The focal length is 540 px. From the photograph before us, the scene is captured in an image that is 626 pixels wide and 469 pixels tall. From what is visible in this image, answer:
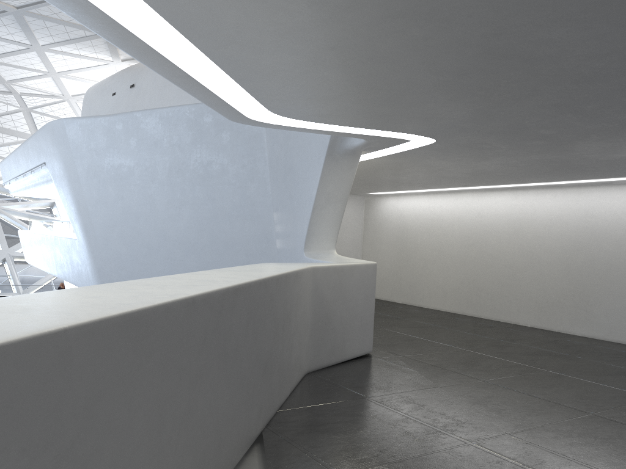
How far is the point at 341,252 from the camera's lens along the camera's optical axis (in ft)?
66.7

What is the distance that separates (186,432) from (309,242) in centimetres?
840

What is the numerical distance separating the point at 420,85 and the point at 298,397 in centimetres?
420

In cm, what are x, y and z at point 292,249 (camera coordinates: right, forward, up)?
(-48, 1281, -35)

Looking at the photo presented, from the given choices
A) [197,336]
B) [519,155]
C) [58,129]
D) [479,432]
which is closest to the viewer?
[197,336]

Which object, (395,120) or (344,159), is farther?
(344,159)

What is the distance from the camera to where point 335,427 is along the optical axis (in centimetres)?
609

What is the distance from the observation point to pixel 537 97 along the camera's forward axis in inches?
250

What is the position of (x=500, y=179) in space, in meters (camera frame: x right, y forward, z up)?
(4.78, 13.78, 1.39)

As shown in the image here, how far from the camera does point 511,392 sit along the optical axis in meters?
7.94

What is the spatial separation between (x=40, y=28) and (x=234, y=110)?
3210cm

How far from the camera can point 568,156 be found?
390 inches

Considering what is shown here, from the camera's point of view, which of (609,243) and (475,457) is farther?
(609,243)

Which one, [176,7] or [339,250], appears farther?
[339,250]

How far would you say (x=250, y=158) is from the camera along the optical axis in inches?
572

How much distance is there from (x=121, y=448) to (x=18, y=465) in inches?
32.2

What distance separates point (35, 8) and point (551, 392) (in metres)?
33.4

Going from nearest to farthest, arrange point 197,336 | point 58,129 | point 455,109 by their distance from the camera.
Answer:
point 197,336 < point 455,109 < point 58,129

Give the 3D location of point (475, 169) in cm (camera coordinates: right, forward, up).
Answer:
(369, 1226, 147)

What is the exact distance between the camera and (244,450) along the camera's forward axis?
5.20 m

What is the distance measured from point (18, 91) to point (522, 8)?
47090mm

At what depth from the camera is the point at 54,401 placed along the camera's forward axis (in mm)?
2271

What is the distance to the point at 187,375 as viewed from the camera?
12.1ft
